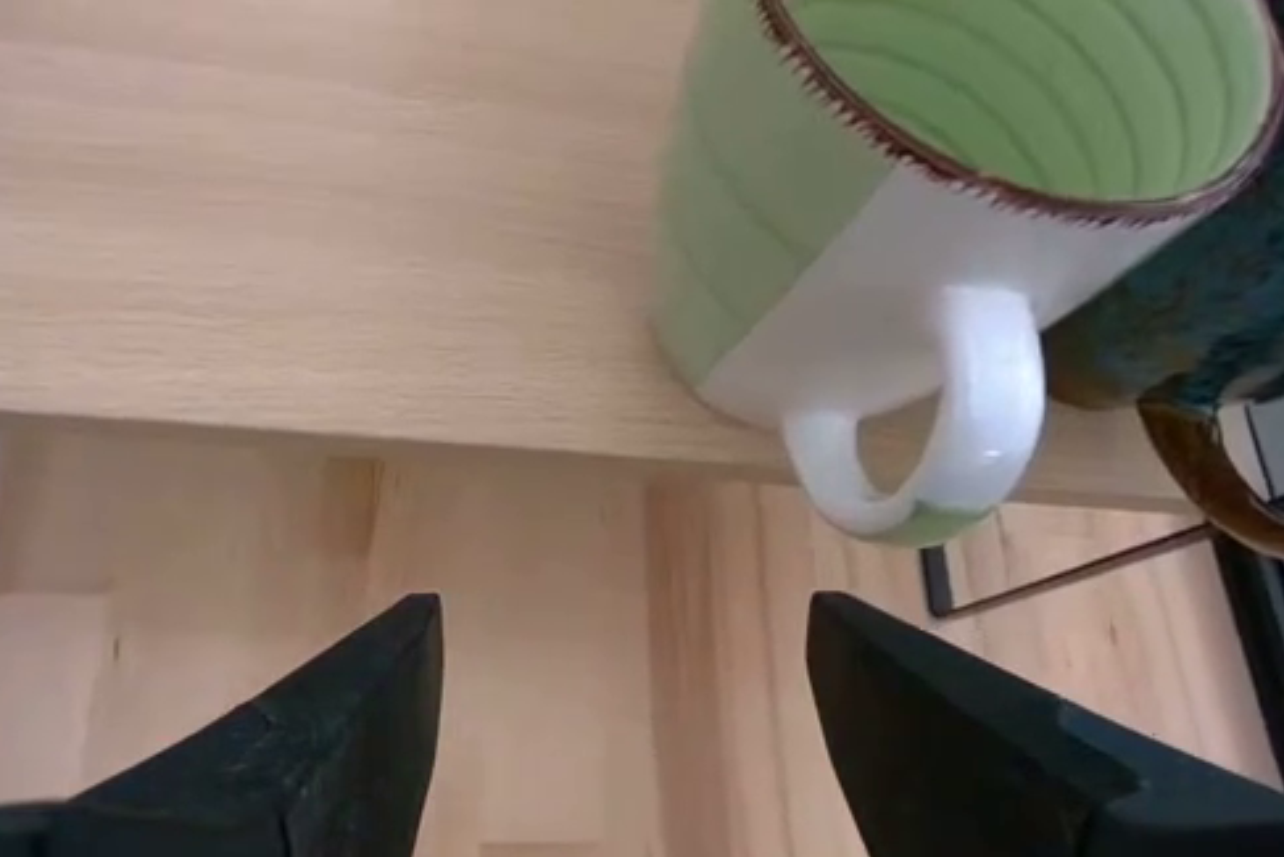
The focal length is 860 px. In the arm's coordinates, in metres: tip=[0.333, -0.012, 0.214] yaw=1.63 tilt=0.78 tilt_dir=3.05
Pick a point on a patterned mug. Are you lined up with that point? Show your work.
Patterned mug: at (921, 177)
Where the gripper would land if it went straight down: (490, 769)
Error right in the image: about 0.036 m
Error up in the image: about 0.057 m
Image right, in the arm's axes = (cos(yaw), sin(yaw)) = (cos(1.63), sin(1.63)) = (-0.059, 0.998)
Image up, in the arm's axes = (-sin(yaw), cos(yaw)) = (-0.998, -0.059)
Move = error right * image right + error up * image up = 0.036 * (-0.059, 0.998) + 0.057 * (-0.998, -0.059) = (-0.059, 0.033) m
Target = tip + move = (0.333, -0.012) + (-0.059, 0.033) = (0.274, 0.021) m
Length of the move = sqrt((-0.059)^2 + 0.033^2) = 0.068 m
Lined up (within 0.02 m)? 0.068 >= 0.02, so no
